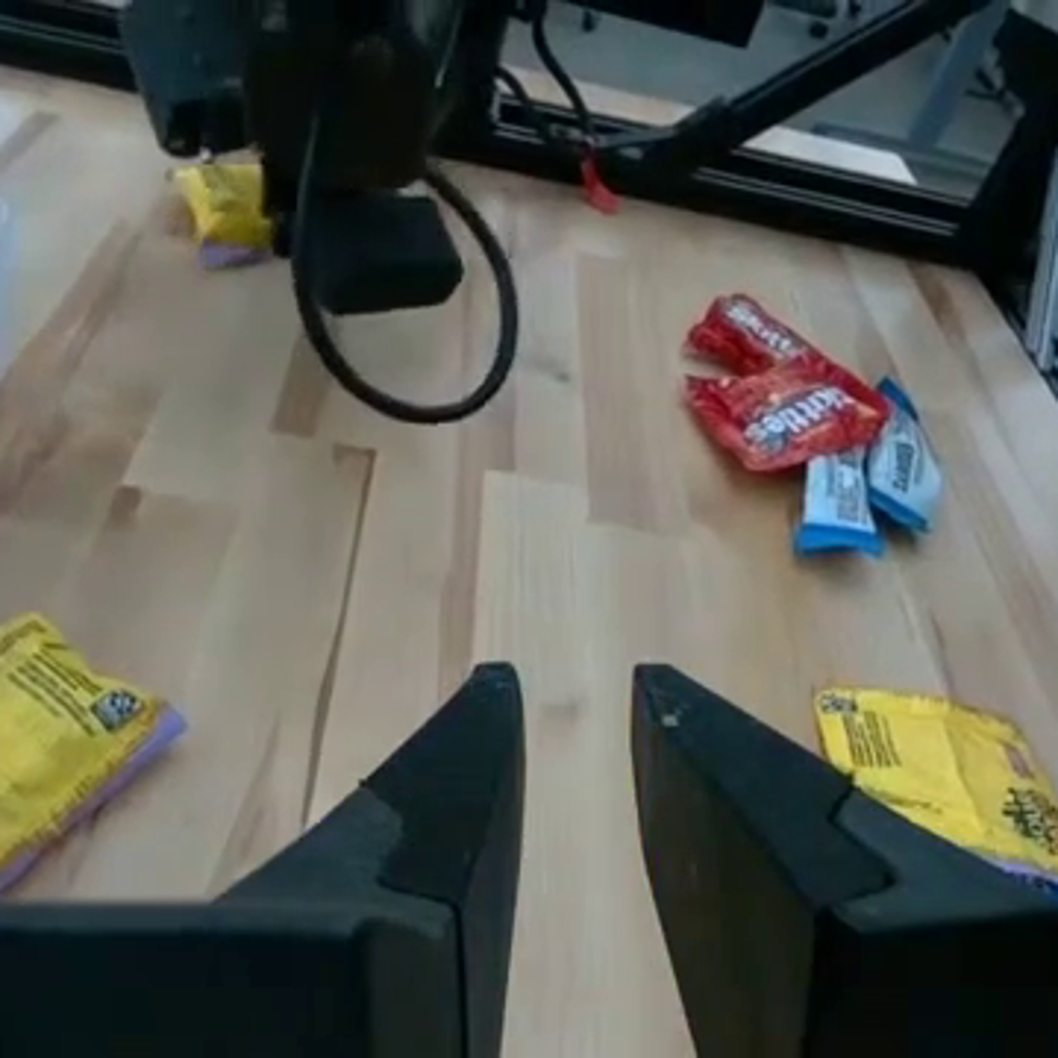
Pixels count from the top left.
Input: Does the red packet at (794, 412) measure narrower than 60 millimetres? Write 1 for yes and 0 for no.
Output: 0
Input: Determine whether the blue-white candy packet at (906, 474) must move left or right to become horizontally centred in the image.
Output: Left.
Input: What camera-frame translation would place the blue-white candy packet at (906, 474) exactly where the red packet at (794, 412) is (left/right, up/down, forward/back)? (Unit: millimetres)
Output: Left 46 millimetres, up 28 millimetres and forward 10 millimetres.
